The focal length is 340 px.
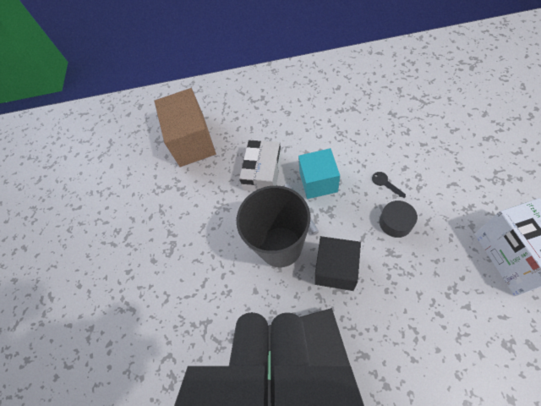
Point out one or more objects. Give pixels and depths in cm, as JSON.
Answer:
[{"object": "key", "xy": [385, 182], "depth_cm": 46.6}, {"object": "cap", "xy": [398, 218], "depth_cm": 41.8}, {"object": "cup", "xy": [274, 224], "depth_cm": 44.4}, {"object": "block", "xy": [337, 263], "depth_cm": 37.7}, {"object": "box", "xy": [260, 165], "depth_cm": 46.5}]

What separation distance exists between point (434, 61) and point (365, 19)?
148.2 centimetres

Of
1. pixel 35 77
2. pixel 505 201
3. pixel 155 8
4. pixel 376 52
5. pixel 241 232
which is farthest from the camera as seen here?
pixel 155 8

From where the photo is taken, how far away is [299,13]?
190.2 cm

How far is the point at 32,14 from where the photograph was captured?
2219mm

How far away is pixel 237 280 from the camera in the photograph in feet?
1.412

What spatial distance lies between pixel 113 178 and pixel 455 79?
1.852ft

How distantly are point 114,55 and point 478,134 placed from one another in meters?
2.016

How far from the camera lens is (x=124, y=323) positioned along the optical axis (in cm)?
42.2

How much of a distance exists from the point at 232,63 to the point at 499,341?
1.733 m

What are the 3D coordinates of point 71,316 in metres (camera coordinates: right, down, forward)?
(-0.257, 0.147, 0.434)

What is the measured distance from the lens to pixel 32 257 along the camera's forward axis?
480 millimetres

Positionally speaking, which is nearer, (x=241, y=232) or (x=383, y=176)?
(x=241, y=232)

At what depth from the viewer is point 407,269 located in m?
0.412

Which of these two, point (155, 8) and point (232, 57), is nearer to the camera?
point (232, 57)

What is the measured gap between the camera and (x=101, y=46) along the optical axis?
1977 millimetres

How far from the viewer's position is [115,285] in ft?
1.464

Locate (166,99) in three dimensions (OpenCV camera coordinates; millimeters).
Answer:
(-156, -156, 505)
